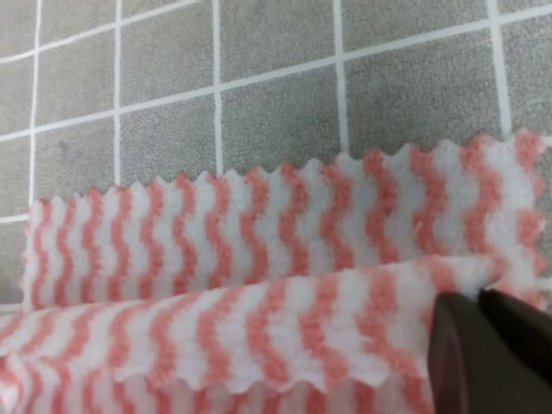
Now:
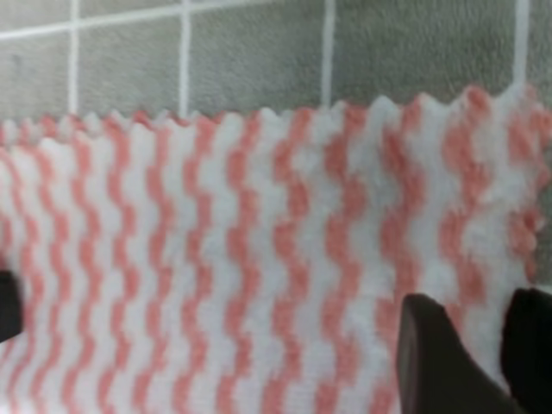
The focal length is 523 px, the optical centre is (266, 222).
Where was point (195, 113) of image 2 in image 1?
[230, 171]
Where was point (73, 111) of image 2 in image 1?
[118, 183]
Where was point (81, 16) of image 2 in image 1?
[123, 104]
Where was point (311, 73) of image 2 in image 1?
[330, 127]
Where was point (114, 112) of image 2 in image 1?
[157, 178]
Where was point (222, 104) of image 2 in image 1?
[254, 161]
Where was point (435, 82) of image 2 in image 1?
[436, 122]
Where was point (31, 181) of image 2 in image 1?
[80, 248]
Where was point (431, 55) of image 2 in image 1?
[430, 102]
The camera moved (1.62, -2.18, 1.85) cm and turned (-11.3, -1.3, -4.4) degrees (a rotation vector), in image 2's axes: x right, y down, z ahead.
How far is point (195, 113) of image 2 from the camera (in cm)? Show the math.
Same point in image 1: (230, 171)
Lens distortion: small
Without the rotation = (230, 171) rotated by (11.3, 1.3, 4.4) degrees = (249, 61)
Disparity in x = 249 - 195 = 54 px
Pixels from centre = 249 - 266 = -17 px
Depth = (focal length * move right - pixels from centre * move ahead) / disparity = (523 * 1.62 - (-17) * 1.85) / 54 = (847.26 - (-31.45)) / 54 = 878.71 / 54 = 16.3 cm
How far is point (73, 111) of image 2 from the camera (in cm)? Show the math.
Same point in image 1: (118, 183)
Lens distortion: small
Without the rotation = (118, 183) rotated by (11.3, 1.3, 4.4) degrees = (133, 66)
Disparity in x = 133 - 73 = 60 px
Pixels from centre = 133 - 266 = -133 px
Depth = (focal length * move right - pixels from centre * move ahead) / disparity = (523 * 1.62 - (-133) * 1.85) / 60 = (847.26 - (-246.05)) / 60 = 1093.31 / 60 = 18.2 cm
